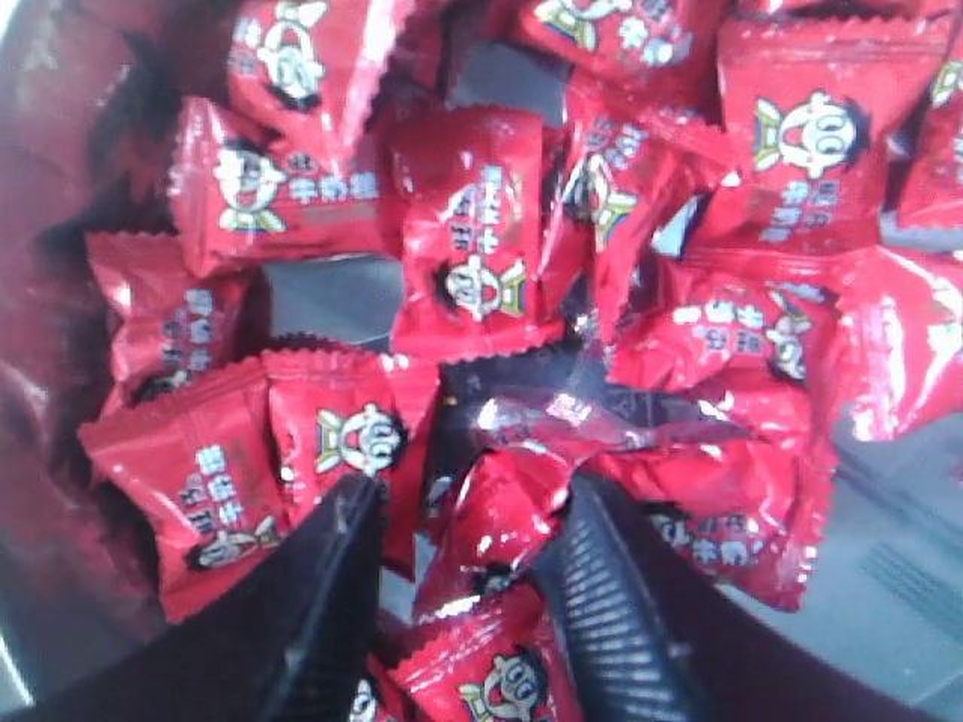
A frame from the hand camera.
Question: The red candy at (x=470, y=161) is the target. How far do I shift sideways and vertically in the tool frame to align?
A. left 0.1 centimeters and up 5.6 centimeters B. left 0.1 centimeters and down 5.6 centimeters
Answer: A

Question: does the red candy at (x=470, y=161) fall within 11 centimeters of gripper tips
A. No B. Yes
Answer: B

